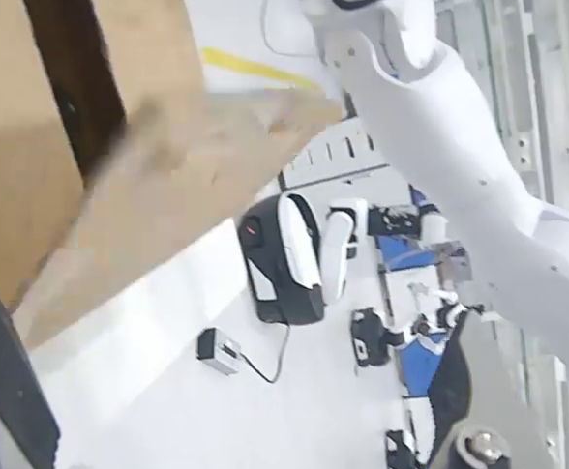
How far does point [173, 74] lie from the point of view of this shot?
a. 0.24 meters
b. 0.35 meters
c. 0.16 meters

b

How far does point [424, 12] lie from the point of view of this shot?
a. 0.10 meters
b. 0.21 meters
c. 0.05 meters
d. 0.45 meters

d

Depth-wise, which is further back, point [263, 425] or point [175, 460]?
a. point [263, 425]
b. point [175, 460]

a

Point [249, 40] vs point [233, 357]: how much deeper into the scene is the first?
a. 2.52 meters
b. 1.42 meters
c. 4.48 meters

b

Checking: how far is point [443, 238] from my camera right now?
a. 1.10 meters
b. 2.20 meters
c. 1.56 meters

b

